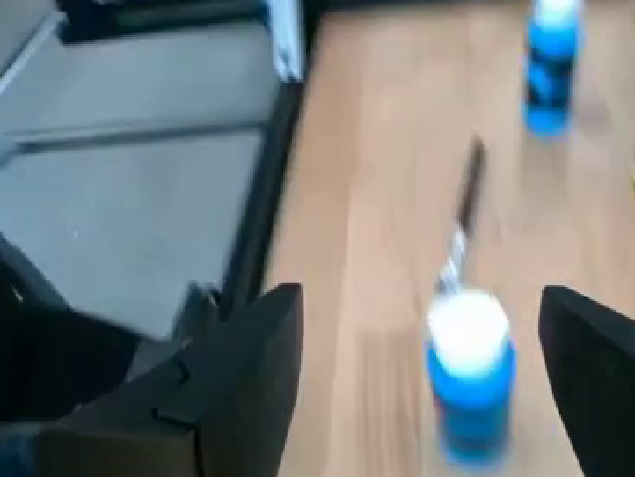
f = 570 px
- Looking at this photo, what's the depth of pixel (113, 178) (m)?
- 1.813 m.
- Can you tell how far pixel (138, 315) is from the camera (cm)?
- 143.3 cm.
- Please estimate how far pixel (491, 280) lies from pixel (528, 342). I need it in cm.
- 4.4 cm.
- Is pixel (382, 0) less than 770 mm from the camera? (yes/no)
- Yes.
